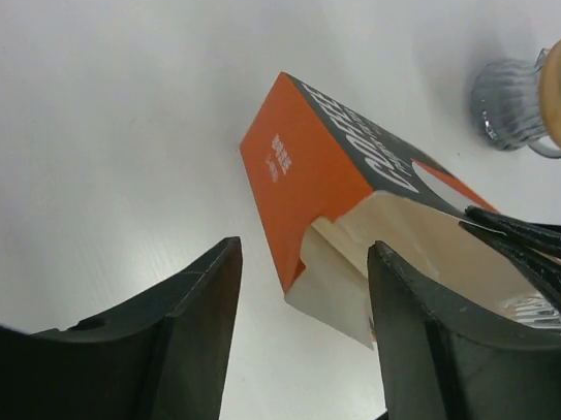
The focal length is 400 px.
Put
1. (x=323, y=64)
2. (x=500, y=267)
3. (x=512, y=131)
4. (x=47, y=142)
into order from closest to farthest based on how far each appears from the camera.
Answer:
(x=500, y=267)
(x=47, y=142)
(x=323, y=64)
(x=512, y=131)

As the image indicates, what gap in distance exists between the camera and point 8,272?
1.024 feet

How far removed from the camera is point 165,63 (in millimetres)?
338

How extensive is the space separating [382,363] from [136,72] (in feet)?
0.990

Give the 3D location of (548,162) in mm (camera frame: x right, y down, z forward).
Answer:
(361, -64, 522)

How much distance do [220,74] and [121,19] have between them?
88mm

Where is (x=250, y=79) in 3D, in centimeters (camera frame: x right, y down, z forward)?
(-2.7, -11.8, 36.6)

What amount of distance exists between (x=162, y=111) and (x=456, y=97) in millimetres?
327

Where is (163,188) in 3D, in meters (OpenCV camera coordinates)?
(-0.099, -0.019, 0.347)

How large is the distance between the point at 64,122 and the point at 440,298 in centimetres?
31.7

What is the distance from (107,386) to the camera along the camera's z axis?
5.6cm

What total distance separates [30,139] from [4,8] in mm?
95

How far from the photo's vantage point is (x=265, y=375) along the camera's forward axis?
0.396 metres

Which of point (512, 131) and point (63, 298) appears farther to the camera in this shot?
point (512, 131)

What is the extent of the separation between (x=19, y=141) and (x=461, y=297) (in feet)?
1.075

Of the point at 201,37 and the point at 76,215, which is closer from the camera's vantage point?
the point at 76,215

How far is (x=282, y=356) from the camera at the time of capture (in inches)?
15.80

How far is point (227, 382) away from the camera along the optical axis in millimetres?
383

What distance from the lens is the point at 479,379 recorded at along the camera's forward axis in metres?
0.054

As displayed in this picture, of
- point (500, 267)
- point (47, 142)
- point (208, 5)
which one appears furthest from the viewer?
point (208, 5)

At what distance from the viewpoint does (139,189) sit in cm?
34.0

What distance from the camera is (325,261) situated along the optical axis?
6.41 inches

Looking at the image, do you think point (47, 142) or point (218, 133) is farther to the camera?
point (218, 133)
